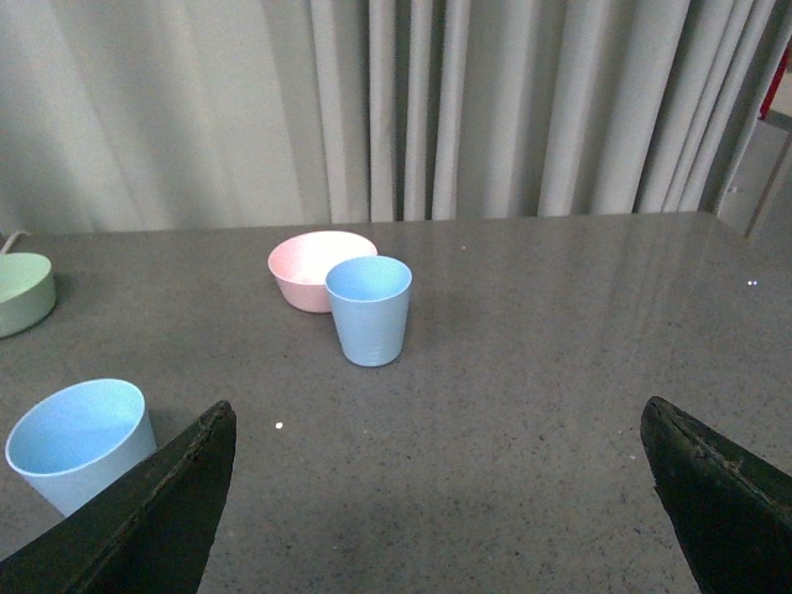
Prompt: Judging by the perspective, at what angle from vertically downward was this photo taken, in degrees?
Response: 57°

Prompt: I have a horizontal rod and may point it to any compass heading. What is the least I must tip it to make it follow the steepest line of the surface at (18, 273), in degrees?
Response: 38°

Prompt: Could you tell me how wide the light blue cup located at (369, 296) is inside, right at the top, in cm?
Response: 7.1cm

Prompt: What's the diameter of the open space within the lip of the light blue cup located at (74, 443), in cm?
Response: 7.0cm

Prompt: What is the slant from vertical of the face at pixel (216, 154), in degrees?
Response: 4°

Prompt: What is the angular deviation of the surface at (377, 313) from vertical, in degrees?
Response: 8°

